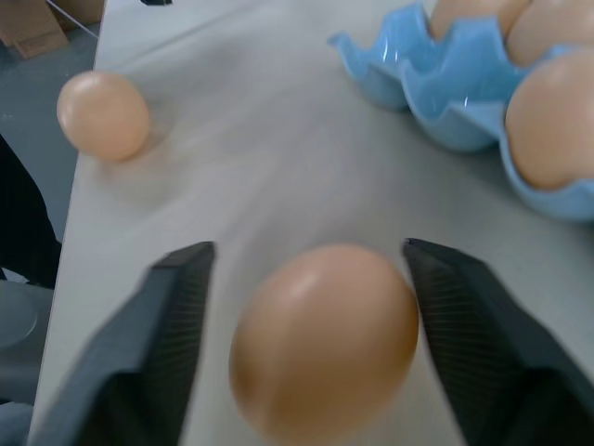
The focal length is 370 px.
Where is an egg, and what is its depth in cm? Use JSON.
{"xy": [325, 339], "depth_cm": 7.4}
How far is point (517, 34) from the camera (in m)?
0.152
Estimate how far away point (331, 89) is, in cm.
20.0
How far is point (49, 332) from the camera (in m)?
0.126
